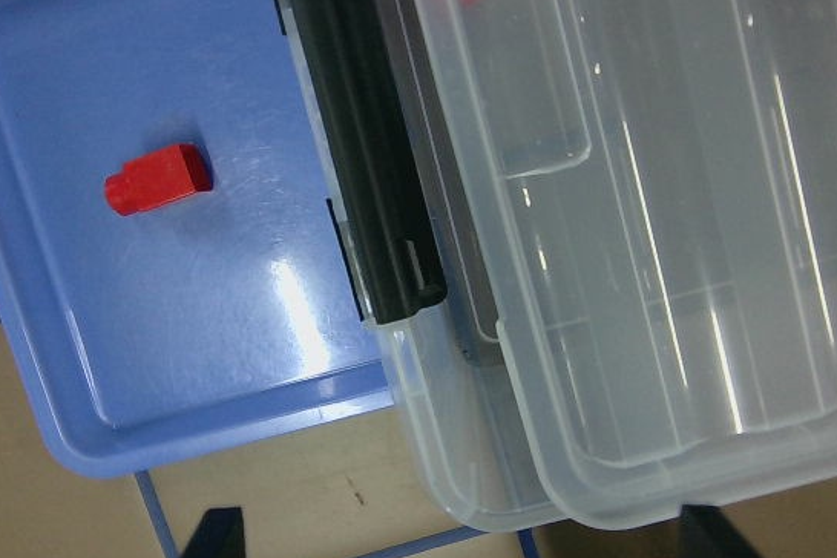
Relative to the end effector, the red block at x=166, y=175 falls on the left.
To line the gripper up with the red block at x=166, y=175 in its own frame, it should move 6.3 inches to the left and 3.1 inches up.
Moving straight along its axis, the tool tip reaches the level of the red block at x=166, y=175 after 10.9 inches.
